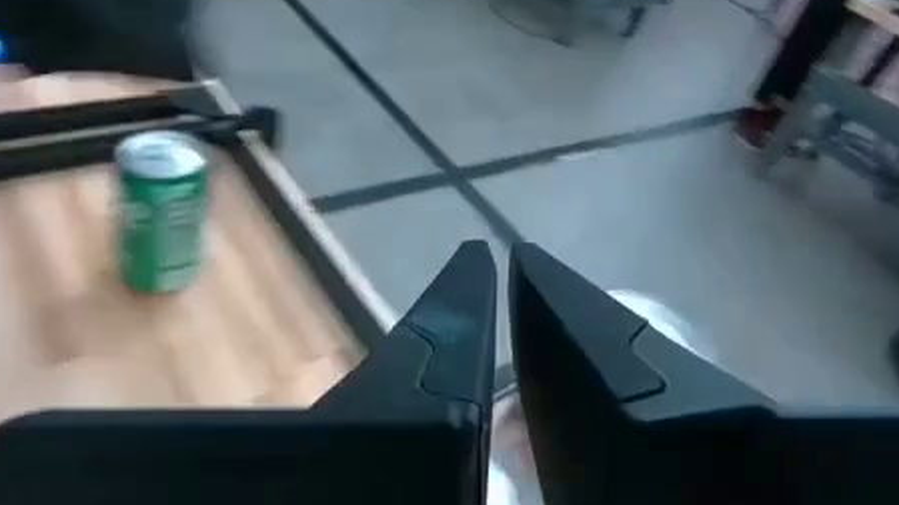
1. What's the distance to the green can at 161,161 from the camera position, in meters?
Its depth is about 0.452 m.
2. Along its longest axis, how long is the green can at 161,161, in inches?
I'd put the green can at 161,161 at 4.9 in.
